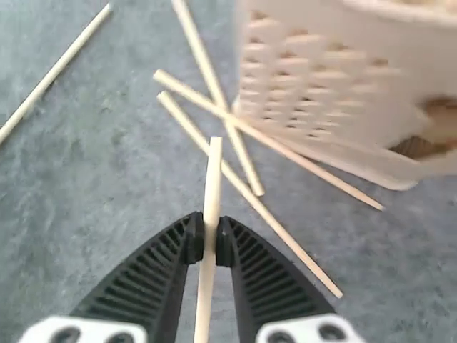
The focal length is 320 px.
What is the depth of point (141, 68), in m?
0.25
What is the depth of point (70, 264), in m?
0.22
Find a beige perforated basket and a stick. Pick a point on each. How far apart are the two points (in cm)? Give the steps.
Beige perforated basket: pixel (348, 80), depth ≈ 12.8 cm
Stick: pixel (166, 78), depth ≈ 24.8 cm
Offset across the image ≈ 10.4 cm
Depth offset = 24.8 − 12.8 = 12.0 cm
Total distance = √(offset across the image² + depth offset²) = √(10.4² + 12.0²) = 15.9 cm
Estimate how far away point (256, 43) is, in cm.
13.1
